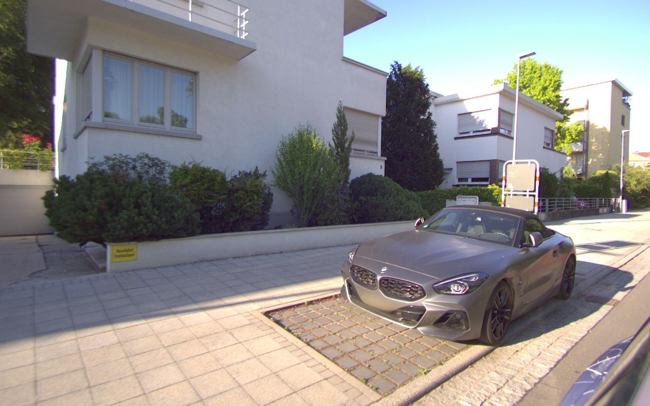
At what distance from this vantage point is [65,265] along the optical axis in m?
5.62

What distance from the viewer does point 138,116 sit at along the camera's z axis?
8160mm

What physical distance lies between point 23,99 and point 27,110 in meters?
1.50

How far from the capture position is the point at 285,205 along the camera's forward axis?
10.8m

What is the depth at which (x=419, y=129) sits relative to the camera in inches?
723

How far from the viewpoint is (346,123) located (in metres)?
10.7

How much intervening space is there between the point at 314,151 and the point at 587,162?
49.2 metres

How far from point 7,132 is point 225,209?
59868 millimetres

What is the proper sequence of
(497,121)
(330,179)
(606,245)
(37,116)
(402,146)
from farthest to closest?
(37,116), (497,121), (402,146), (606,245), (330,179)

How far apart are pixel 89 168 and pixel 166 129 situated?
2705mm

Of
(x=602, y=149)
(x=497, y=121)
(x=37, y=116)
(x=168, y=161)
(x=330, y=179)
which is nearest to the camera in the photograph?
(x=168, y=161)

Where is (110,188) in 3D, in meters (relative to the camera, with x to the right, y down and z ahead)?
(-3.40, -0.23, 5.43)

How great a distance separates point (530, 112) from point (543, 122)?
2665 mm

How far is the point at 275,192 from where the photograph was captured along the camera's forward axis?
10.6 meters

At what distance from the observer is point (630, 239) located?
11.9 m

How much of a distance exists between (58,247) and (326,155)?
6600 mm

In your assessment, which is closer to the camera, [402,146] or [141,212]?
[141,212]

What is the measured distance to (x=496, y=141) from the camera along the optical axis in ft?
69.4

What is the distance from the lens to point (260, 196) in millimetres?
8082

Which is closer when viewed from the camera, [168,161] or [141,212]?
[141,212]

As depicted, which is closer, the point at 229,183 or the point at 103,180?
the point at 103,180

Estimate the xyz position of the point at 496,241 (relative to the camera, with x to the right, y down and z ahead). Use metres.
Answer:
(2.05, 0.45, 4.16)

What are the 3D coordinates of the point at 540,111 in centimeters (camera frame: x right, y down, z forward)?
(1589, -649, 2549)
